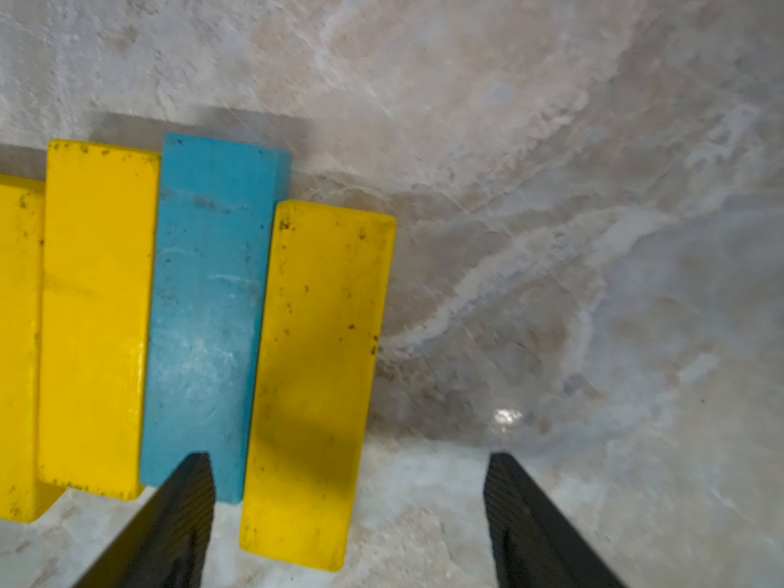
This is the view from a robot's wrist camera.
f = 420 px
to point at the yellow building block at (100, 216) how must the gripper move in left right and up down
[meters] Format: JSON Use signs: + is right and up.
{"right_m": -0.065, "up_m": 0.044}
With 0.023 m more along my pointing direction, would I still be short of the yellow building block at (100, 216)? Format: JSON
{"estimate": true}
